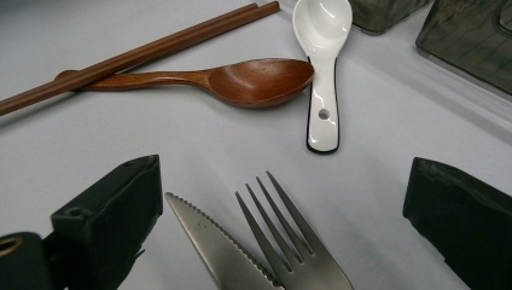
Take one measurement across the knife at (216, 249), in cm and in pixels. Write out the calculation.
Physical size ≈ 1.5 cm
Endpoints: (204, 262), (229, 236)
Apparent size = √((229 - 204)² + (262 - 236)²) = 36 px
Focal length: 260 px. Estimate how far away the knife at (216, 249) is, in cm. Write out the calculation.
Depth = focal length · physical size / apparent size = 260 · 1.5 / 36 = 10.8 cm
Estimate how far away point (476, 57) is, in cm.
15.4
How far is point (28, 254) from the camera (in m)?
0.05
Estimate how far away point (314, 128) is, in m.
0.14
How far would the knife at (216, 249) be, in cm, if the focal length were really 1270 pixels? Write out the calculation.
Depth = focal length · physical size / apparent size = 1270 · 1.5 / 36 = 52.9 cm
